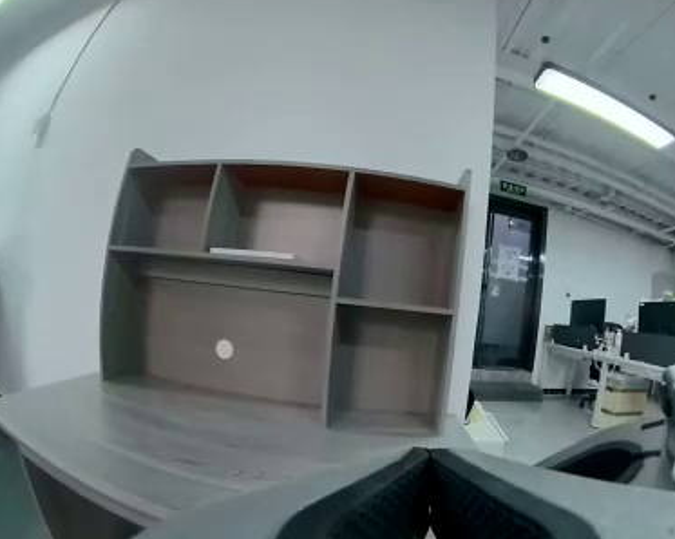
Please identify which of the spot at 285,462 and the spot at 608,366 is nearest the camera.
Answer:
spot at 285,462
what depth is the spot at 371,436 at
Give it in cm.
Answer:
49
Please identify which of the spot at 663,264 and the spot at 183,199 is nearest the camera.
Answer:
spot at 183,199
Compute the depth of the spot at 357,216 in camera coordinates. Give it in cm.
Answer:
70
